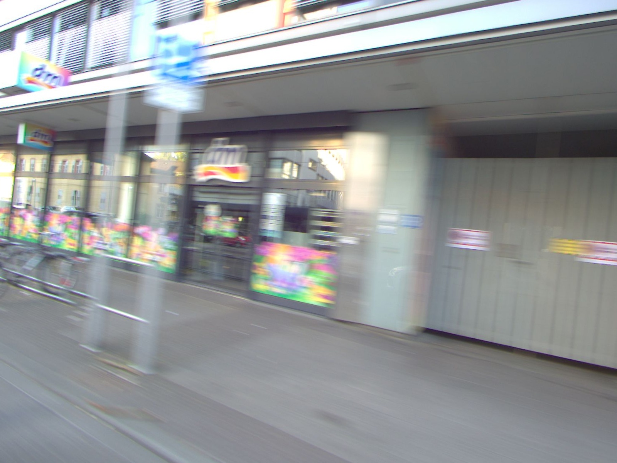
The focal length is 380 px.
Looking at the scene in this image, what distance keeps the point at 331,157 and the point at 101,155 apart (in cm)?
764

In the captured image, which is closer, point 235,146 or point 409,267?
point 409,267

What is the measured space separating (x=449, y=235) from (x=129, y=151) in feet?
25.3

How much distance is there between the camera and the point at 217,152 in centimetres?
783

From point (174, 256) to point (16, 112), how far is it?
17.7 feet

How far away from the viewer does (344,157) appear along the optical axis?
6503 mm

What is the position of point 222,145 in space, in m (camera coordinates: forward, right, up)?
(7.78, -1.76, 1.69)

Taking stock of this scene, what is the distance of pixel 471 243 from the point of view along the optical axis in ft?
20.6

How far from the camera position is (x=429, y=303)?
6.48m

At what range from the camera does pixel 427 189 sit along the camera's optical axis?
19.3 ft

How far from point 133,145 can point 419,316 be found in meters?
7.64

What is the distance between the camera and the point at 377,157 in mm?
6251

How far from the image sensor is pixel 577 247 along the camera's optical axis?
5630 millimetres

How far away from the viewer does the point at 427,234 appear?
642cm

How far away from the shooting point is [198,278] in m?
8.90

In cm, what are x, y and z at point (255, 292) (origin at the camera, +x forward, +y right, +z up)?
(721, -102, -113)

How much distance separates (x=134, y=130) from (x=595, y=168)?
354 inches

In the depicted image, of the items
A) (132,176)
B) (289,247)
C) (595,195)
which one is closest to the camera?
(595,195)

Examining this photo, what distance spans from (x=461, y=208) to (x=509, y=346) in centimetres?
218

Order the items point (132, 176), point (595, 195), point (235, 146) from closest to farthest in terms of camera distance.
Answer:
1. point (595, 195)
2. point (235, 146)
3. point (132, 176)

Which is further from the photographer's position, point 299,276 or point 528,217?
point 299,276

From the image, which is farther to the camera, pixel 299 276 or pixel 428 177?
pixel 299 276

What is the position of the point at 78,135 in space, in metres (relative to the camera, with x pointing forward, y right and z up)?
(10.23, -6.31, 2.53)
